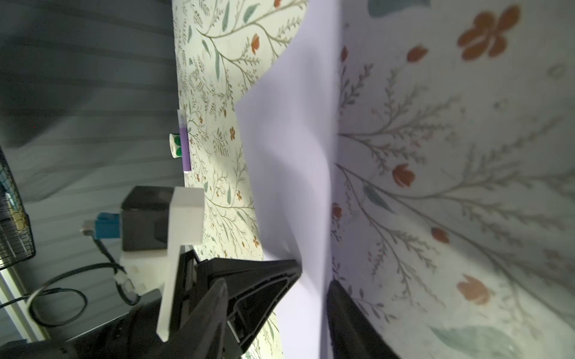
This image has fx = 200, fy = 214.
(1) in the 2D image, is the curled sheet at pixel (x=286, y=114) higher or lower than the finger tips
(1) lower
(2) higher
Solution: 2
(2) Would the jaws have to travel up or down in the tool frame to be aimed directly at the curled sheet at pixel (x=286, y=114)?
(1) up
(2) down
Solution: 1
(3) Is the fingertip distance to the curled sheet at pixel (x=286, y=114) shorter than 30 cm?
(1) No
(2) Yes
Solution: 2
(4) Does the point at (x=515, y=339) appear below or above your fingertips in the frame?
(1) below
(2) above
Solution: 1
